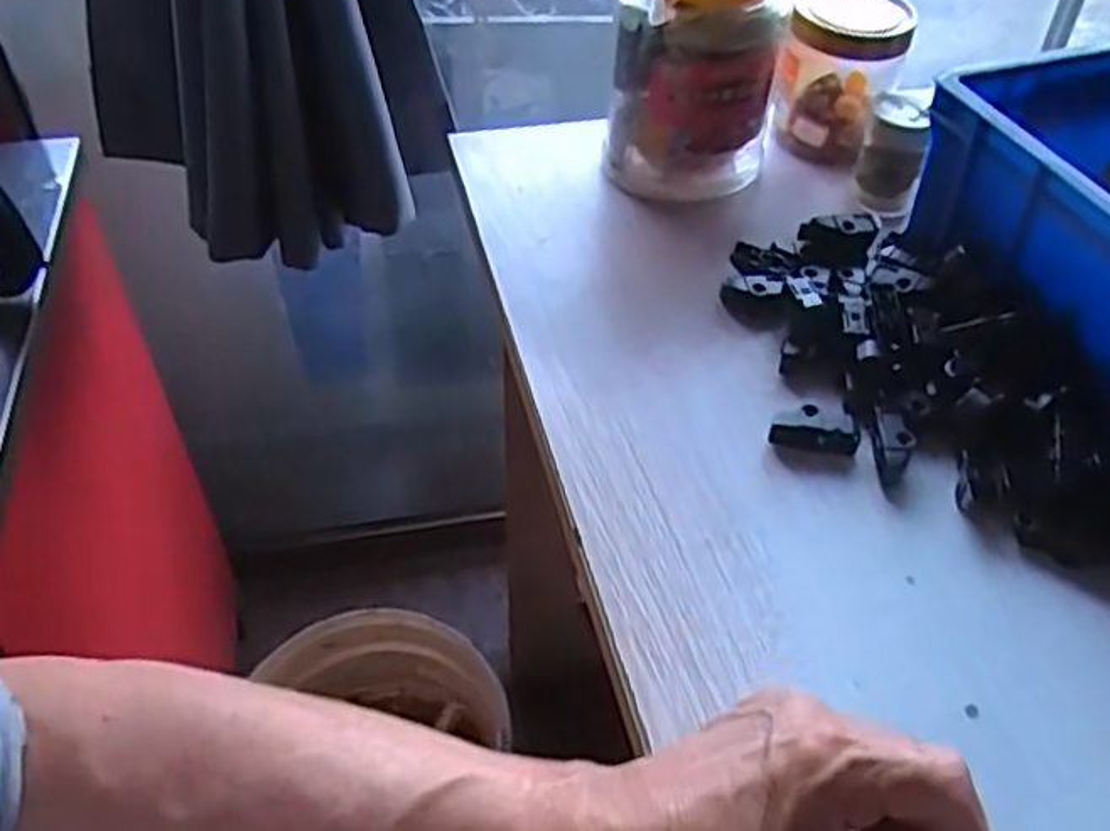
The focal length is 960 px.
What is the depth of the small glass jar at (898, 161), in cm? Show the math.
Edge pixels: (920, 88), (881, 216)
True size ~ 9.2 cm
Apparent size = sqrt((920 - 881)**2 + (216 - 88)**2) = 134 px
Distance = focal length * true size / apparent size = 960 * 9.2 / 134 = 65.9 cm
